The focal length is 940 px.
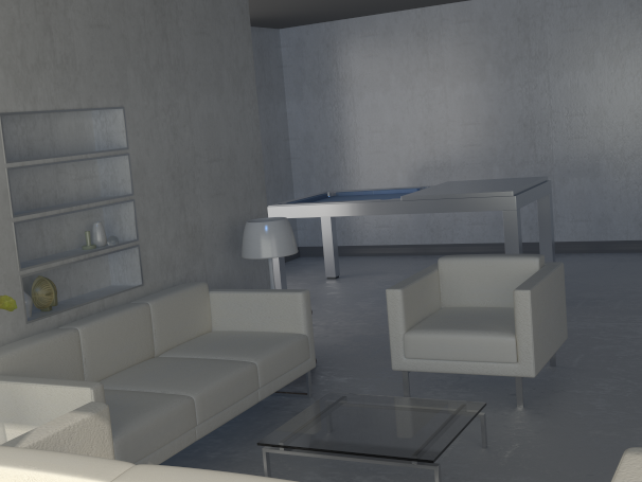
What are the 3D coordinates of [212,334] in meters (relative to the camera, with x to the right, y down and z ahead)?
(-0.61, 0.52, 5.20)

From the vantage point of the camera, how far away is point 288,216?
25.4 ft

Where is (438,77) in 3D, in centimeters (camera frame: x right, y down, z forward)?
(116, -163, 950)

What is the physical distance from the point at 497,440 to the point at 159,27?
9.58ft

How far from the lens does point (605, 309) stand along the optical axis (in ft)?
22.1

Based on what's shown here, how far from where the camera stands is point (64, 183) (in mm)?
4888

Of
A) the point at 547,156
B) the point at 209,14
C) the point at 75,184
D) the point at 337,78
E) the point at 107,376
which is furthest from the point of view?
the point at 337,78

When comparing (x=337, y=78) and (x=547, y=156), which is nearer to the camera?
(x=547, y=156)

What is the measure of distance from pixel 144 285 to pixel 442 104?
202 inches

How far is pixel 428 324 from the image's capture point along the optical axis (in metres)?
5.01

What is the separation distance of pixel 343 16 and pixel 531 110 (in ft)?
6.83

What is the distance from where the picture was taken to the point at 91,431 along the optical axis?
3166 millimetres

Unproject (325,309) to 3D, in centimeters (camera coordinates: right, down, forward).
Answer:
(3, 55, 749)

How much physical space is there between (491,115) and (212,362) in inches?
219

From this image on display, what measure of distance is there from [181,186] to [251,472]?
78.7 inches

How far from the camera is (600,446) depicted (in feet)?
13.6

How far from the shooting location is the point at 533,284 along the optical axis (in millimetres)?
4764

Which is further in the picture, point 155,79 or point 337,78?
point 337,78

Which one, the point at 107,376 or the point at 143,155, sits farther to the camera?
the point at 143,155

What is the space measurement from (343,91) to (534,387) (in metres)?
5.50

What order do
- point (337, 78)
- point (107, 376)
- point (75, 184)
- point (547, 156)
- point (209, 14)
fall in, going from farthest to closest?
point (337, 78) > point (547, 156) > point (209, 14) > point (75, 184) > point (107, 376)

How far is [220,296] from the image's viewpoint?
530 centimetres

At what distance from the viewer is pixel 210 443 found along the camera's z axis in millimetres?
4540
